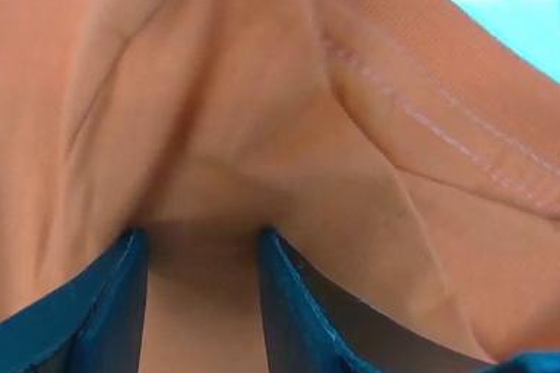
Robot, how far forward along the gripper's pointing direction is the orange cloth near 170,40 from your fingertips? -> roughly 0.7 in
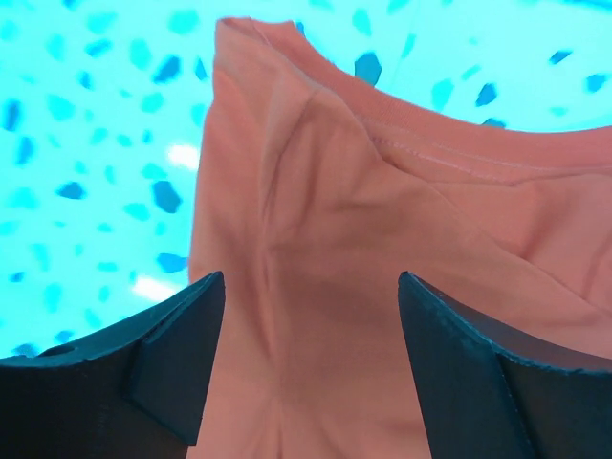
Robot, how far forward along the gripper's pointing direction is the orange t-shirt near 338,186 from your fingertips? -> roughly 2.2 in
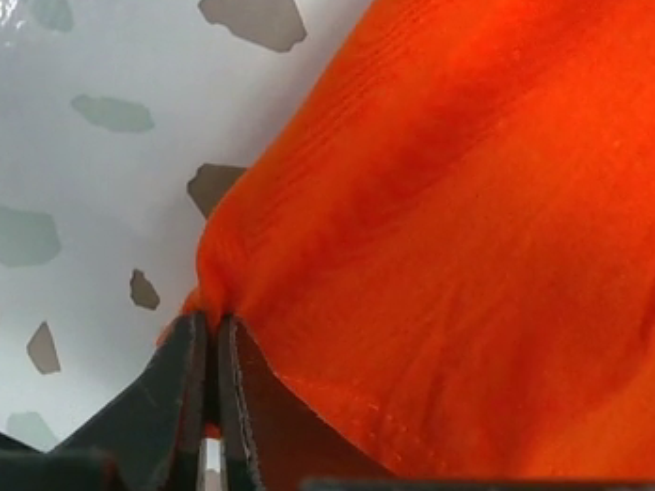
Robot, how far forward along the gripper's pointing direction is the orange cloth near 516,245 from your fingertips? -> roughly 0.7 in
